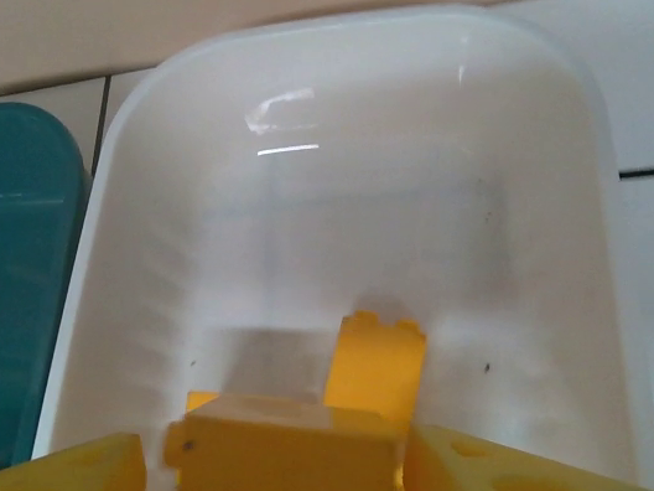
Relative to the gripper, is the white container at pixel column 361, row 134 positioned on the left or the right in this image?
right
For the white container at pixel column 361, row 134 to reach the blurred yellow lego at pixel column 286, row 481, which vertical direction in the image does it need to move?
down
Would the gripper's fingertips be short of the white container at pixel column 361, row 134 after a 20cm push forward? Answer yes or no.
no
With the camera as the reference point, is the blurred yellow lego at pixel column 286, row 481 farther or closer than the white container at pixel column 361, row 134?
closer
